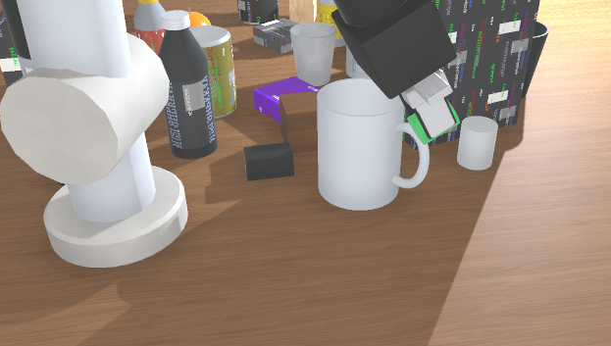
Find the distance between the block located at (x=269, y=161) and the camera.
653 millimetres

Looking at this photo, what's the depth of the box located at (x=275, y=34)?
980 millimetres

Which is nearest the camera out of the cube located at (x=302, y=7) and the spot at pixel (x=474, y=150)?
the spot at pixel (x=474, y=150)

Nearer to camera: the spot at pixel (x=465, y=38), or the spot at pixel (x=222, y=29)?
the spot at pixel (x=465, y=38)

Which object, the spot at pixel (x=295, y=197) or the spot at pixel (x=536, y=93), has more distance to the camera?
the spot at pixel (x=536, y=93)

